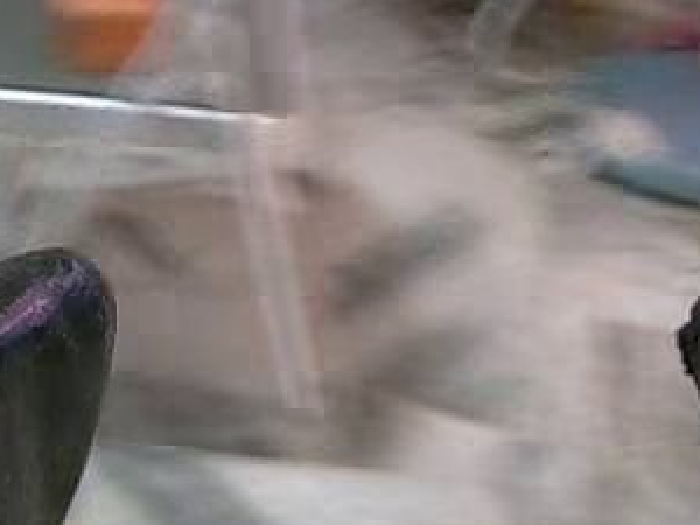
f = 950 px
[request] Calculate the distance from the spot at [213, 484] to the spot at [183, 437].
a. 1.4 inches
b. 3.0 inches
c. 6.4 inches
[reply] b
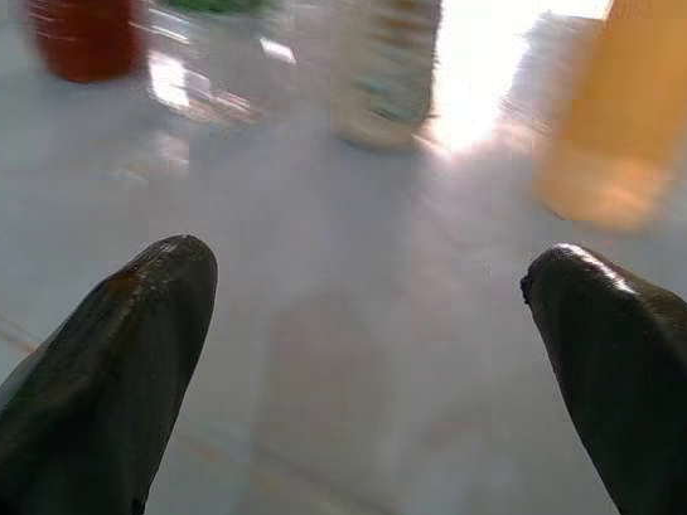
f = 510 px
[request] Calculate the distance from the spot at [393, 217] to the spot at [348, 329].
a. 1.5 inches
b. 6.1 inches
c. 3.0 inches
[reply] c
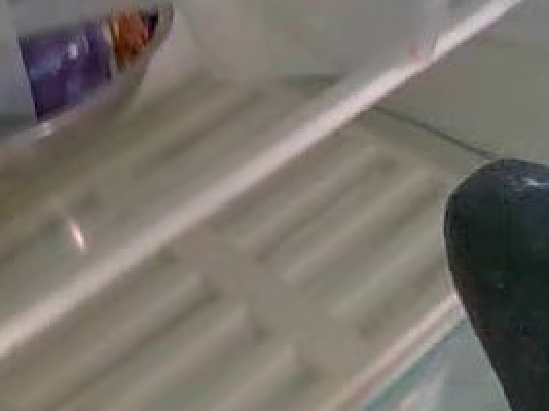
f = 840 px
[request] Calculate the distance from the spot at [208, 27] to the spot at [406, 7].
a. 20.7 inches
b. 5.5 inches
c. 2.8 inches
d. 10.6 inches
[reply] c
